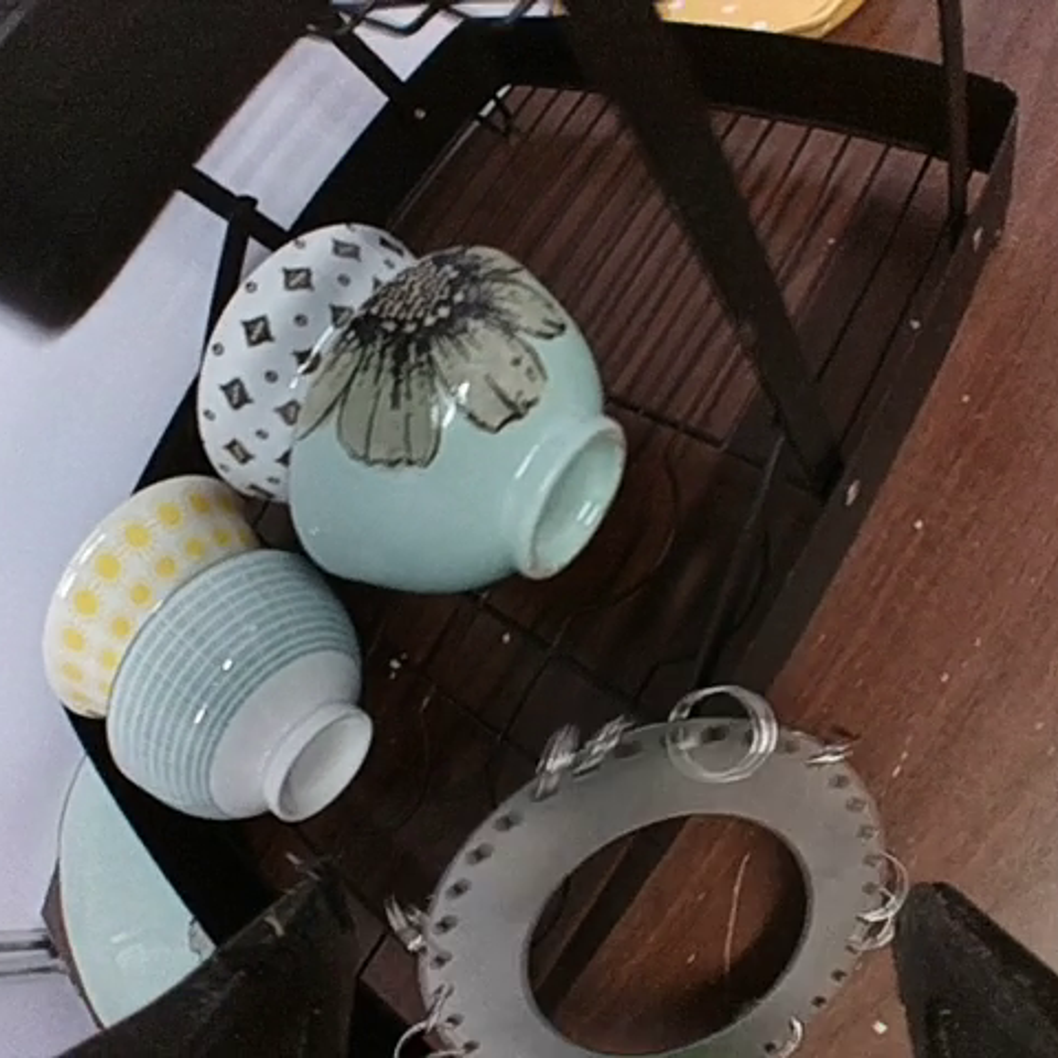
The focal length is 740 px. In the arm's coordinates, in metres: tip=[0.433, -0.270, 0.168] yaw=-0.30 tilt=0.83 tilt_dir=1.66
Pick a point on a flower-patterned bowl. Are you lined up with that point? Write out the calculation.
Flower-patterned bowl: at (457, 450)
Spot straight below the gripper: (780, 856)
Gap right in the picture ~ -0.067 m
Gap up in the picture ~ 0.105 m
Picture right, in the arm's axes = (cos(yaw), sin(yaw)) = (cos(-0.30), sin(-0.30)) = (0.955, -0.296)
Picture up, in the arm's axes = (-sin(yaw), cos(yaw)) = (0.296, 0.955)
Move = gap right * picture right + gap up * picture up = -0.067 * (0.955, -0.296) + 0.105 * (0.296, 0.955) = (-0.033, 0.120) m
New position = tip + move = (0.433, -0.270) + (-0.033, 0.120) = (0.400, -0.150) m
Distance to move = sqrt((-0.033)**2 + 0.120**2) = 0.124 m
Lined up (within 0.02 m)? 0.124 >= 0.02, so no
